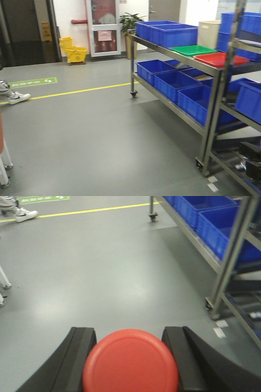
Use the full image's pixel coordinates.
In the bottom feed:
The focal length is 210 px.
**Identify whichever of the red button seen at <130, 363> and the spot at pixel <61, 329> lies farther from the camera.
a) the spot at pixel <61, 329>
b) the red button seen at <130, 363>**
a) the spot at pixel <61, 329>

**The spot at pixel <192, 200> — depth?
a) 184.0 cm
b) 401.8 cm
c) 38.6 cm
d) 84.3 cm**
a) 184.0 cm

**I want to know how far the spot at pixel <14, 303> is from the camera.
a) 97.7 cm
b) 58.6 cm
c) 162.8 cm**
c) 162.8 cm

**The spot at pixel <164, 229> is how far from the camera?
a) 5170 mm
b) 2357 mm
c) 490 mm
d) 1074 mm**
b) 2357 mm

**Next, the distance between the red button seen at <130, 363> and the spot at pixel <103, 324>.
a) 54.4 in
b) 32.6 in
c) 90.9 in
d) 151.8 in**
a) 54.4 in

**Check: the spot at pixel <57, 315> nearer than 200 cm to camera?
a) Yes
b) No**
a) Yes

